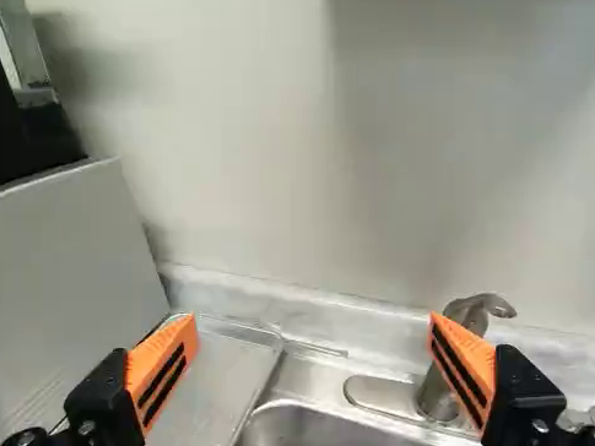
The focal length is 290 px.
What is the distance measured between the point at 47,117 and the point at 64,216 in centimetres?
12.0

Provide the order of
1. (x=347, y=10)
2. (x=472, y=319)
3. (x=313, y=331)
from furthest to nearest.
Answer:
1. (x=313, y=331)
2. (x=347, y=10)
3. (x=472, y=319)

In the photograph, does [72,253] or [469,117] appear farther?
[72,253]

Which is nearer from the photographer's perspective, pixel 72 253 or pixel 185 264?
pixel 72 253

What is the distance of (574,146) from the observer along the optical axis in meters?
0.300

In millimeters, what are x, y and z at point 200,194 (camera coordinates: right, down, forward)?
(-157, -45, 486)

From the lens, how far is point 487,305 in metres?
0.250

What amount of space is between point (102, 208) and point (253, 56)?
27.6 centimetres

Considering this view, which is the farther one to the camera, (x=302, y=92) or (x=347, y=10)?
(x=302, y=92)

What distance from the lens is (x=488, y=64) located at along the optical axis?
0.301 metres

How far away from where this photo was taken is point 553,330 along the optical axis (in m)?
0.386

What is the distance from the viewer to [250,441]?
36.7 cm

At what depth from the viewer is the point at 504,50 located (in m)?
0.292

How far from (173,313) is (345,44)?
52.3cm

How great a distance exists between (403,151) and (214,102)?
0.257 m

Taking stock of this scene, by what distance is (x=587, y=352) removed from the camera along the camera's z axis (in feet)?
1.170

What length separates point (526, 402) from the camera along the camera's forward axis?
0.088 m

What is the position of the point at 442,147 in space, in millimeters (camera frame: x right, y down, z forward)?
(170, -88, 345)

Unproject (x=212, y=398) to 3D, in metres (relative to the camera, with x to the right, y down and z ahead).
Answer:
(-0.126, 0.261, 0.410)

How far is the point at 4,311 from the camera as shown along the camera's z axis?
0.302 metres

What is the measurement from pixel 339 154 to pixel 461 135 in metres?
0.143

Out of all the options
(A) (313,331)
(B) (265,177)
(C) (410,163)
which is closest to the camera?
(C) (410,163)

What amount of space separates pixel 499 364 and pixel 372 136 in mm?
304
